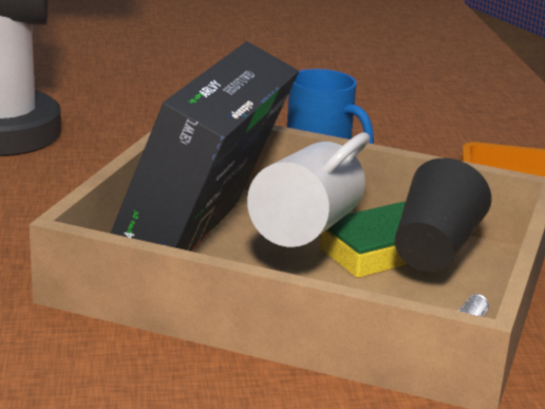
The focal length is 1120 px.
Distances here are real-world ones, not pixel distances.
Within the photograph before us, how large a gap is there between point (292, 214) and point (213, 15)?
0.861 meters

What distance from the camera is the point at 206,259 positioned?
89.2cm

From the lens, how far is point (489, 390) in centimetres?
84.1

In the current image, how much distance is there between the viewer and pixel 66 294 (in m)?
0.947

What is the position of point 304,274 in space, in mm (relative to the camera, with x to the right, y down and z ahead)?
(30, 64, 1025)

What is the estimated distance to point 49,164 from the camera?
3.997 feet

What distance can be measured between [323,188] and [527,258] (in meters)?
0.180

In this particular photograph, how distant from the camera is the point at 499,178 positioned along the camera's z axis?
1.077m

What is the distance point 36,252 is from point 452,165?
37.2 centimetres

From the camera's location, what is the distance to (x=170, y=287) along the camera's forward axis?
0.907m

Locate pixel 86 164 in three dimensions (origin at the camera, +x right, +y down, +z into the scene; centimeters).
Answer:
(-20.1, -4.3, 122.4)

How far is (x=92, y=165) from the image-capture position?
1.222 meters

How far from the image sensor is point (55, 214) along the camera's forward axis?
0.950 meters

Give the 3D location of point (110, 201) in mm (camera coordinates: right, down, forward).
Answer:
(-148, -3, 1034)

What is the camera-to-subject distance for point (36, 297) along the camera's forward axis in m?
0.960
